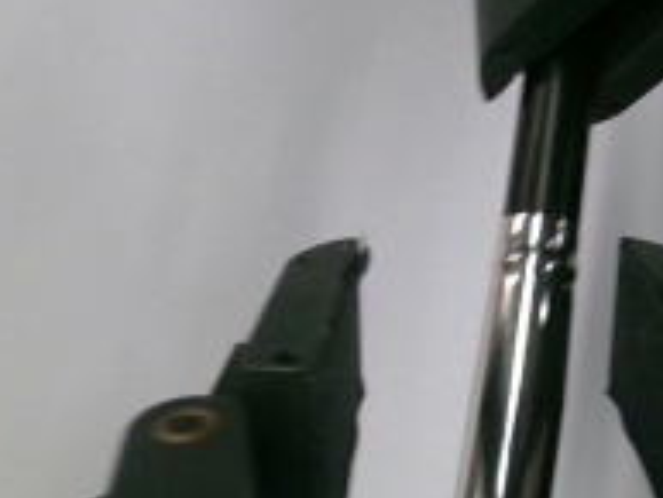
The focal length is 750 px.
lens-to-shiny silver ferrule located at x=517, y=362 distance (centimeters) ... 10.0
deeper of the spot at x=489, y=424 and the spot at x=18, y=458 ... spot at x=18, y=458
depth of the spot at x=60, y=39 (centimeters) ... 27.2
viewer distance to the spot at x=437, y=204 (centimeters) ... 23.2
